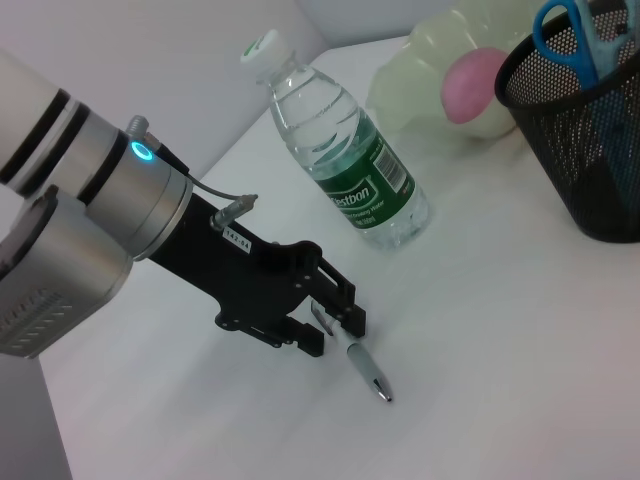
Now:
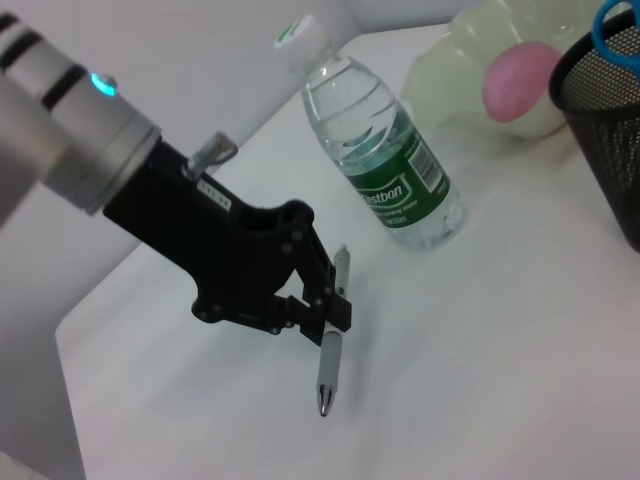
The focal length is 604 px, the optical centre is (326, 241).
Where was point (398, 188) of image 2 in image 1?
[365, 190]
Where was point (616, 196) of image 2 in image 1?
[563, 184]
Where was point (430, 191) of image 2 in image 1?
[396, 191]
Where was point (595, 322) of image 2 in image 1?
[551, 302]
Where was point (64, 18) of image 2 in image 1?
[35, 44]
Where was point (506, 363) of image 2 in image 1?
[472, 346]
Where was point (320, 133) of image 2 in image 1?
[289, 141]
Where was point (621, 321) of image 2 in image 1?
[575, 300]
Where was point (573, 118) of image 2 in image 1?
[517, 113]
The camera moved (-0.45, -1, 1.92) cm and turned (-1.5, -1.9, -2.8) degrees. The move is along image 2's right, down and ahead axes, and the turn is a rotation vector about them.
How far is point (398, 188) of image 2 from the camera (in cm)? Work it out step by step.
Match in image 1: (365, 190)
Lens distortion: small
Without the rotation = (365, 190) rotated by (1.5, 1.9, 2.8) degrees = (388, 176)
Disparity in y = 176 − 188 = -12 px
Pixels from centre = 176 − 241 = -65 px
Depth = (focal length × move down − pixels from centre × move ahead) ÷ disparity = (604 × (-1) − (-65) × 1.92) ÷ (-12) = (-604 − (-124.8)) ÷ (-12) = -479.2 ÷ (-12) = 39.9 cm
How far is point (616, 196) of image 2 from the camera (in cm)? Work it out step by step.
Match in image 1: (563, 184)
Lens distortion: small
Without the rotation = (563, 184) rotated by (1.5, 1.9, 2.8) degrees = (590, 179)
Disparity in x = 590 − 616 = -26 px
Pixels from centre = 590 − 326 = 264 px
Depth = (focal length × move right − pixels from centre × move ahead) ÷ disparity = (604 × (-0.45) − 264 × 1.92) ÷ (-26) = (-271.8 − 506.88) ÷ (-26) = -778.68 ÷ (-26) = 29.9 cm
